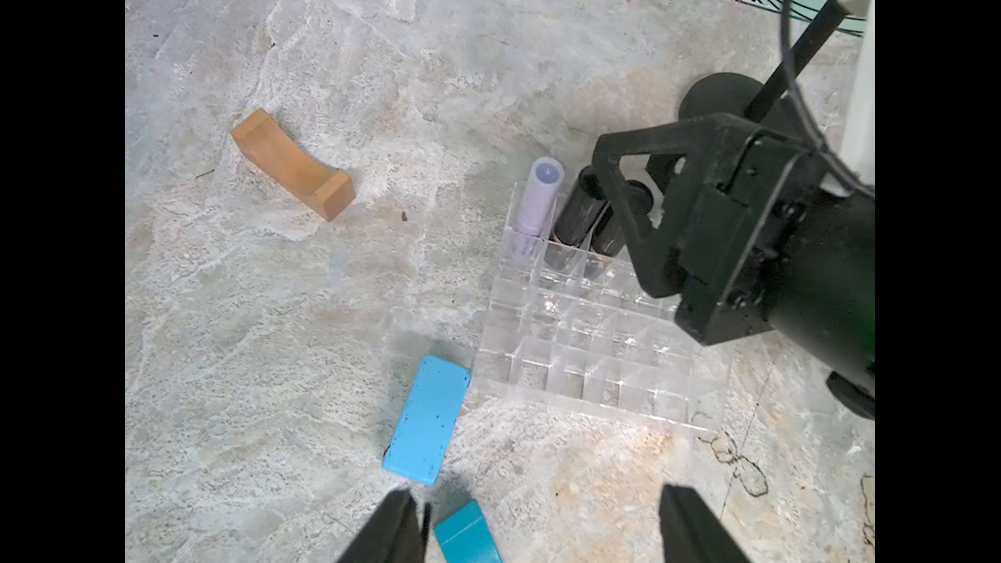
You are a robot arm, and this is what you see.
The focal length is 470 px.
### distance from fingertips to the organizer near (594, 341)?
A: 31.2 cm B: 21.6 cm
B

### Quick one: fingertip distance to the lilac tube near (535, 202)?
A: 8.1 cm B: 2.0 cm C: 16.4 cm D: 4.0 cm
C

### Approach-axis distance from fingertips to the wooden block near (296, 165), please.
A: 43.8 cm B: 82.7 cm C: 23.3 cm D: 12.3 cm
C

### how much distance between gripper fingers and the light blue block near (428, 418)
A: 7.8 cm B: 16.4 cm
B

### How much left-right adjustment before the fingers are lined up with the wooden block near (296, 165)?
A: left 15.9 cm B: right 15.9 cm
A

